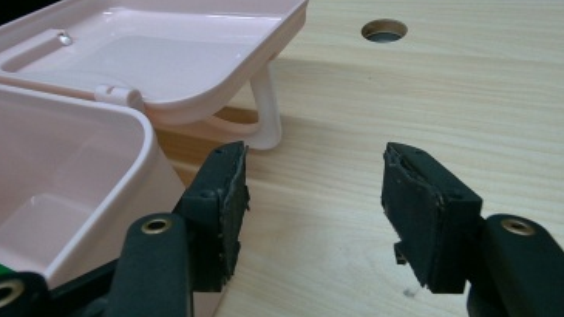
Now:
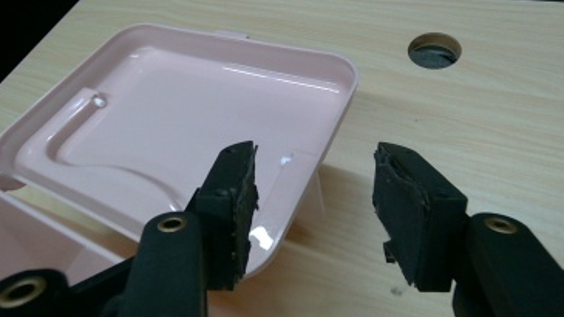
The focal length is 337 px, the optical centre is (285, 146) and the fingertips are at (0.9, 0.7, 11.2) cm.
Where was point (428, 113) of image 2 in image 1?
[380, 72]
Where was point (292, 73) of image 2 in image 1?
[251, 12]
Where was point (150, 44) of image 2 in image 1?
[124, 4]
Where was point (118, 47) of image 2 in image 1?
[91, 1]
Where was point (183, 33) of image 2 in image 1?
out of view
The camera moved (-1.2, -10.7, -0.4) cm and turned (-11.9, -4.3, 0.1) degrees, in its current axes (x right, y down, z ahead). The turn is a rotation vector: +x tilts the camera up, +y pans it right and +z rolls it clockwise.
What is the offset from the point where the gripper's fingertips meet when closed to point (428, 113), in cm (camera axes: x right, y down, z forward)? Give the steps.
In image 1: (380, 72)
Lens distortion: small
Without the rotation = (380, 72) rotated by (11.9, 4.3, -0.1) degrees = (416, -9)
Parallax in y = -9 − 113 = -122 px
Pixels from centre = -9 − 146 = -155 px
Depth = (focal length × move down − pixels from centre × move ahead) ÷ parallax = (337 × (-10.7) − (-155) × (-0.4)) ÷ (-122) = (-3605.9 − 62) ÷ (-122) = -3667.9 ÷ (-122) = 30.1 cm
Right of the camera = (x − centre x) × depth ÷ focal length = (428 − 285) × 30.1 ÷ 337 = 12.8 cm
Down from the camera = (y − centre y) × depth ÷ focal length = (113 − 146) × 30.1 ÷ 337 = -2.9 cm
Offset = (right, down, depth) − fingertips = (12.8, -2.9, 30.1) − (0.9, 0.7, 11.2) = (11.9, -3.6, 18.9) cm
Is that point where the fingertips would close? no
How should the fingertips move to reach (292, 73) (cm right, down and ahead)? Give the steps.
In image 1: (251, 12)
Lens distortion: small
Without the rotation = (251, 12) rotated by (11.9, 4.3, -0.1) degrees = (274, -77)
Parallax in y = -77 − 73 = -150 px
Pixels from centre = -77 − 146 = -223 px
Depth = (focal length × move down − pixels from centre × move ahead) ÷ parallax = (337 × (-10.7) − (-223) × (-0.4)) ÷ (-150) = (-3605.9 − 89.2) ÷ (-150) = -3695.1 ÷ (-150) = 24.6 cm
Right of the camera = (x − centre x) × depth ÷ focal length = (292 − 285) × 24.6 ÷ 337 = 0.5 cm
Down from the camera = (y − centre y) × depth ÷ focal length = (73 − 146) × 24.6 ÷ 337 = -5.3 cm
Offset = (right, down, depth) − fingertips = (0.5, -5.3, 24.6) − (0.9, 0.7, 11.2) = (-0.4, -6.0, 13.4) cm
Is that point where the fingertips would close? no
